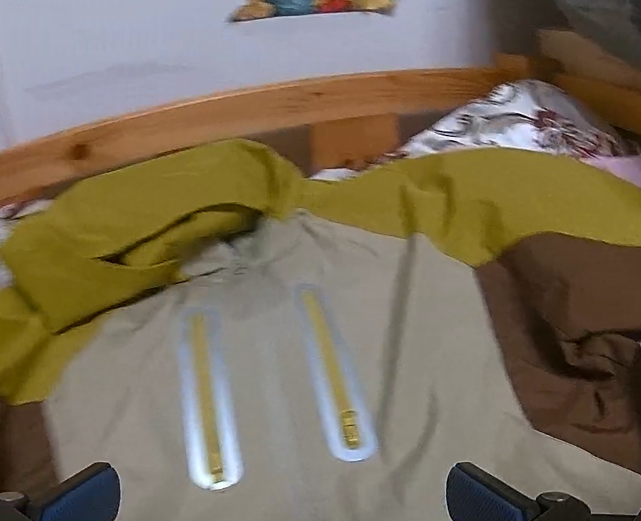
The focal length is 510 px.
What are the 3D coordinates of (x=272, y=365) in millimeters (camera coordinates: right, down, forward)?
(-36, 77, 369)

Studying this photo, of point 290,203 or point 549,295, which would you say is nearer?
point 549,295

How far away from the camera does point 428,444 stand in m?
0.31

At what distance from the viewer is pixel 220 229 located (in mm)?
491

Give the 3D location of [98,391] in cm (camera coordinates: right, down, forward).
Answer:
(-16.9, 9.6, 35.1)

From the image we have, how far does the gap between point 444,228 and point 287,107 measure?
0.843 ft

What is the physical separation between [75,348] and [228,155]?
0.807ft

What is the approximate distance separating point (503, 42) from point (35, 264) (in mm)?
723

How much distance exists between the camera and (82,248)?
420mm

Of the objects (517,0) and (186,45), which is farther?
(517,0)

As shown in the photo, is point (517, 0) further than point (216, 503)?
Yes

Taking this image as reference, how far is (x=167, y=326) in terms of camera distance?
39.8 centimetres

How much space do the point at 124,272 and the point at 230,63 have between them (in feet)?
1.09

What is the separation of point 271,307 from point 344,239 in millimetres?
109

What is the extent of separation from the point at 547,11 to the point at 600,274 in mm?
580

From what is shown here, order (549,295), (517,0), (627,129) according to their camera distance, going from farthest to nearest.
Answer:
(517,0) > (627,129) > (549,295)

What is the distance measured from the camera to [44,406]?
346 millimetres

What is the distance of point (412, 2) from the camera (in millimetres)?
661

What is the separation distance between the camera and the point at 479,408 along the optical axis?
0.33 metres

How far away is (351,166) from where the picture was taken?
0.65m

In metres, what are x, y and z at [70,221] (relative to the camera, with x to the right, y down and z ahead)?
(-0.235, -0.044, 0.442)

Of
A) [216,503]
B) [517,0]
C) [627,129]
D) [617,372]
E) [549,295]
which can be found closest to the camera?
[216,503]

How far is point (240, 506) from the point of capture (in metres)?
0.28
